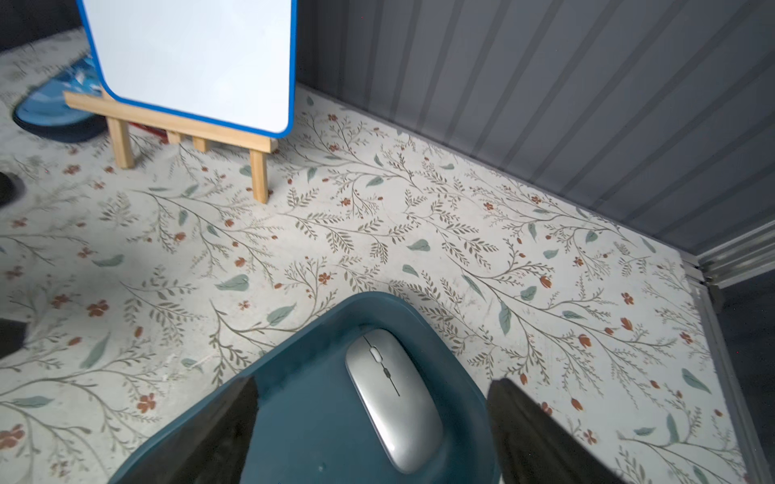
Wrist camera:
[request] Tell me if the silver mouse near (394, 398) would slide into a 4 cm opening without touching the sides. True or false?
[reply] false
[request] Camera-to-dark teal storage box near (301, 418) range? Measure in cm. Number only.
[reply] 23.7
